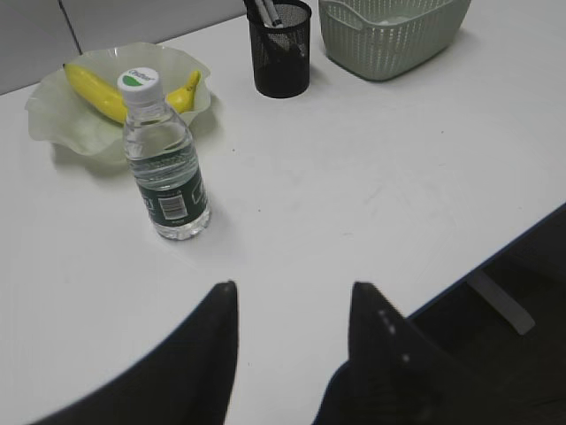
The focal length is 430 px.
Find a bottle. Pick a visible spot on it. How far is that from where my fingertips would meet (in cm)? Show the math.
Where the fingertips would meet: pixel (293, 324), depth ≈ 12.0 cm
Bottle: pixel (164, 169), depth ≈ 36.4 cm
Ahead = object depth - fingertip depth = 36.4 - 12.0 = 24.4 cm
Right of the fingertips ≈ -10.2 cm
Down from the fingertips ≈ -5.7 cm
Total distance = √(ahead² + right² + down²) = √(24.4² + (-10.2)² + (-5.7)²) = 27.1 cm
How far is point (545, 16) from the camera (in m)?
0.715
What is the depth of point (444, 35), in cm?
60.6
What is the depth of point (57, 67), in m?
0.638
